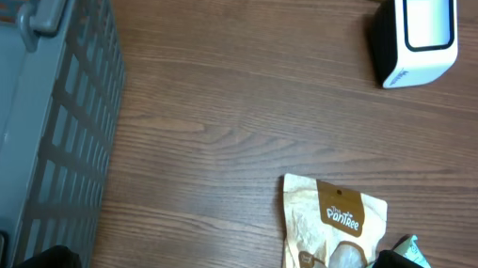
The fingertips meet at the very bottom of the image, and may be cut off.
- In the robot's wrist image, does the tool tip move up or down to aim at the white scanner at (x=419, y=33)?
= up
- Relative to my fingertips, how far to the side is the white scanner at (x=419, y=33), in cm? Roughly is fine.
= right by 26
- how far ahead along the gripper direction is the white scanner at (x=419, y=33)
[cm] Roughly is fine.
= 36
